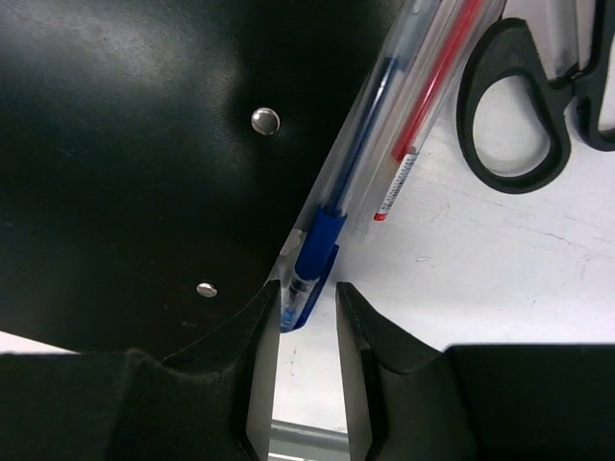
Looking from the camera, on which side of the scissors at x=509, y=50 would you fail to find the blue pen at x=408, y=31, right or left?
right
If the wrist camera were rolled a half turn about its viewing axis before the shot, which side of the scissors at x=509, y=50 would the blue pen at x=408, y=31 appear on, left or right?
right
